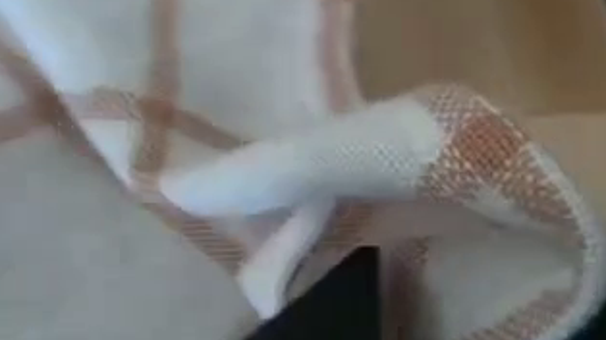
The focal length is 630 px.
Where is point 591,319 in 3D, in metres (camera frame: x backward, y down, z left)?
(-0.073, 0.019, -0.035)

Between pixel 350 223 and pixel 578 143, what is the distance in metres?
0.131

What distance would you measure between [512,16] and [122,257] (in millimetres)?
156

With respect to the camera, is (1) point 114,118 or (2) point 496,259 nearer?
(2) point 496,259

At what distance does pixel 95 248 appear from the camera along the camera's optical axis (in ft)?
0.509

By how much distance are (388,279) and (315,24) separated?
0.114 meters

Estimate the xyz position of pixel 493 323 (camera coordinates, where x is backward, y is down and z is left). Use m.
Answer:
(-0.078, 0.020, -0.025)

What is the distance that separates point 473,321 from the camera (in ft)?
0.265

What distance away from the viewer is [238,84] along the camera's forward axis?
0.176m

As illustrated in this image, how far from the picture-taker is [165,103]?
166mm

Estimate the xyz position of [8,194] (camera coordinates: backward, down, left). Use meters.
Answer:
(-0.157, 0.005, 0.067)

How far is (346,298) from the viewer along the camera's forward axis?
78 mm

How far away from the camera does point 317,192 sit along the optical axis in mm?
103

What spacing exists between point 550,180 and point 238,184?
0.060 meters

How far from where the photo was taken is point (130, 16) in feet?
0.565

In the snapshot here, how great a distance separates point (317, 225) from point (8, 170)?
85 millimetres

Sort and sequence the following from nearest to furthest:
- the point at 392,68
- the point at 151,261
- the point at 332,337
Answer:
the point at 332,337 < the point at 151,261 < the point at 392,68

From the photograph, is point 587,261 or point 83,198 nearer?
point 587,261

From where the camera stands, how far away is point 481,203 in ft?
0.263

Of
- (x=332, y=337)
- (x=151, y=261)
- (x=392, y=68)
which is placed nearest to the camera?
(x=332, y=337)

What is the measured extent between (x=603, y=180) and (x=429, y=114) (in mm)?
143

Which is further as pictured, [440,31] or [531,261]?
[440,31]

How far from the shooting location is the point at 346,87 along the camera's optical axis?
0.609ft
